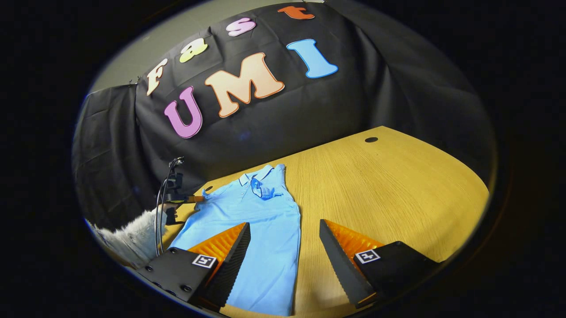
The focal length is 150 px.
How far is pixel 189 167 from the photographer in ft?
2.482

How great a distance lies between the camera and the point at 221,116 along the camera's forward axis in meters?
0.640

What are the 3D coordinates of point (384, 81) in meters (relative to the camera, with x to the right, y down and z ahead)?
(0.527, -0.482, 0.465)

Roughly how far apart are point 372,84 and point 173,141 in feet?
3.856

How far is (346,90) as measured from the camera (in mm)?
534

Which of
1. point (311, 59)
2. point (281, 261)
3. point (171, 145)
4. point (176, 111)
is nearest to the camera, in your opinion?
point (281, 261)

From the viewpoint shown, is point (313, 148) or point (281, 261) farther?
point (313, 148)

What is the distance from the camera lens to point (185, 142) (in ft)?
2.239

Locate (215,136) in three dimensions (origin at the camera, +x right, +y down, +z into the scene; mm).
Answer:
(-361, -159, 686)

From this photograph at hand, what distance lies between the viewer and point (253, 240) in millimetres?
247

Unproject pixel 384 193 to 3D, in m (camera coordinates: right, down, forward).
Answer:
(0.196, 0.068, 0.219)

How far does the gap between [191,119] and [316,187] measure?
0.739 metres

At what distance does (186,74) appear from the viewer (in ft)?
1.733

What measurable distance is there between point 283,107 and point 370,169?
48.2cm

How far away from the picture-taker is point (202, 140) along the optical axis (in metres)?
0.690

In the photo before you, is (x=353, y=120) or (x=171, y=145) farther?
(x=171, y=145)

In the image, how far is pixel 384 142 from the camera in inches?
16.22

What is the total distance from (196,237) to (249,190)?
26.6 centimetres

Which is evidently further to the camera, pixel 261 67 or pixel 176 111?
pixel 176 111

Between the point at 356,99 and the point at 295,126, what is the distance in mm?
339

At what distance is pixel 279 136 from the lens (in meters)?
0.672

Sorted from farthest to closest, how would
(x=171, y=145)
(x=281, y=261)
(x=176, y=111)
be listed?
(x=171, y=145) > (x=176, y=111) > (x=281, y=261)

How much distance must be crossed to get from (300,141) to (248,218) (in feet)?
1.564
